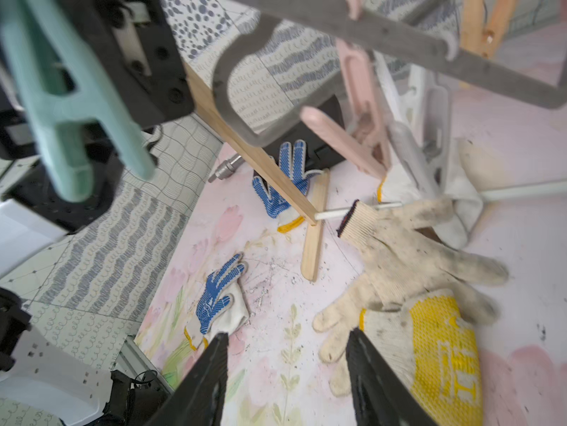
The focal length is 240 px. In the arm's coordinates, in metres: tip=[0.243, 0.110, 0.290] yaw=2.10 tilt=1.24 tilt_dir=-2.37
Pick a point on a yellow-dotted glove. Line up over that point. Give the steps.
Yellow-dotted glove: pixel (421, 338)
Where the gripper would land: (426, 397)
Offset right in the image ≈ 0.018 m, ignoring height (the point only appears left of the landing spot because of the viewpoint)
Offset up in the image ≈ 0.047 m
Image right, in the arm's axes = (cos(yaw), sin(yaw)) = (cos(2.10), sin(2.10)) = (-0.505, 0.863)
Image up, in the arm's axes = (-sin(yaw), cos(yaw)) = (-0.863, -0.505)
Move = offset right · image right + offset up · image up = 0.018 · (-0.505, 0.863) + 0.047 · (-0.863, -0.505) = (-0.050, -0.008) m
Target = tip + move = (0.243, 0.110) + (-0.050, -0.008) = (0.193, 0.102) m
Distance to move = √((-0.050)² + (-0.008)²) = 0.051 m
Lined up to begin with (within 0.02 m)? 0.051 ≥ 0.02, so no
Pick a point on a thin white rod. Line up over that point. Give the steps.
Thin white rod: pixel (556, 185)
Where the gripper would land: (426, 397)
Offset right in the image ≈ 0.205 m
Offset up in the image ≈ 0.178 m
Image right, in the arm's axes = (cos(yaw), sin(yaw)) = (cos(2.10), sin(2.10)) = (-0.505, 0.863)
Image up, in the arm's axes = (-sin(yaw), cos(yaw)) = (-0.863, -0.505)
Move = offset right · image right + offset up · image up = 0.205 · (-0.505, 0.863) + 0.178 · (-0.863, -0.505) = (-0.257, 0.087) m
Target = tip + move = (0.243, 0.110) + (-0.257, 0.087) = (-0.014, 0.197) m
Distance to move = √((-0.257)² + 0.087²) = 0.271 m
Lined up to begin with (within 0.02 m)? 0.271 ≥ 0.02, so no
